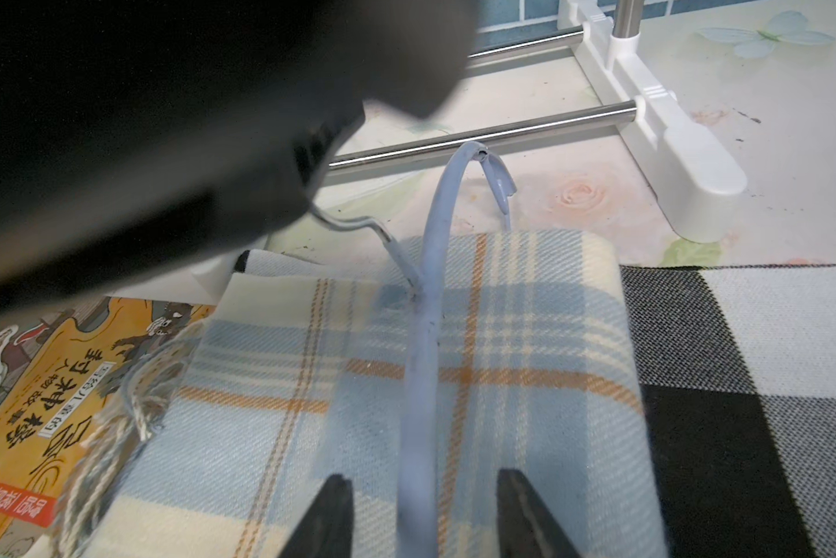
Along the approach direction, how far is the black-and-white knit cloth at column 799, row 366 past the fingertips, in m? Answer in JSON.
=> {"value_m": 0.099}
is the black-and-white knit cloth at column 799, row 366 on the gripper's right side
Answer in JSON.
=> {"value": true}
